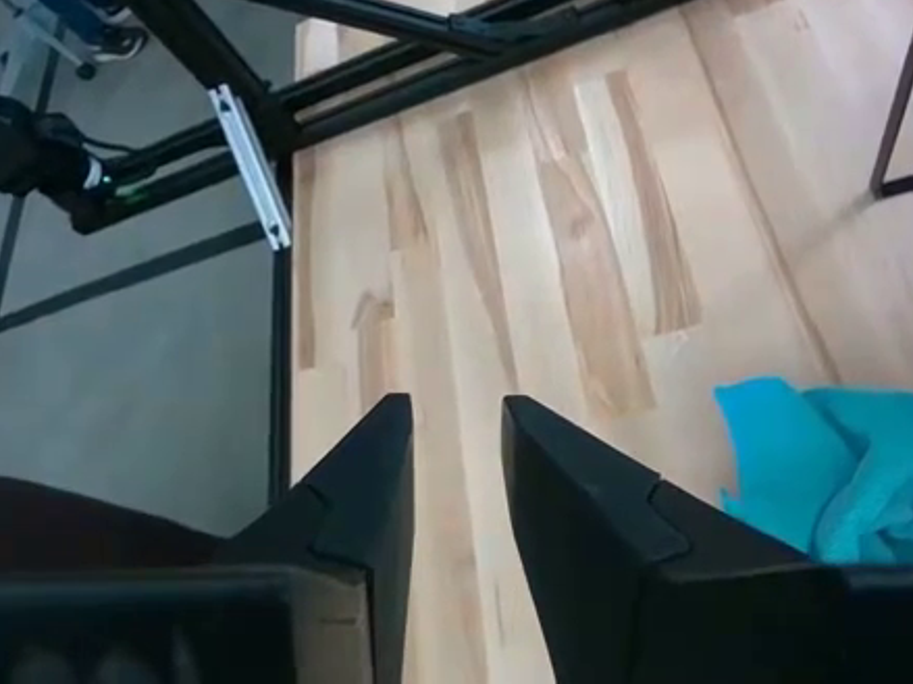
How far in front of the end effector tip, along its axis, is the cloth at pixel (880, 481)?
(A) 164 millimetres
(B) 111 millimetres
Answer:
A
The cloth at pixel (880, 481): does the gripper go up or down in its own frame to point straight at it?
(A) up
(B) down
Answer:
B
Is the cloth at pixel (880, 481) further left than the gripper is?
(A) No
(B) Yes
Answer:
A
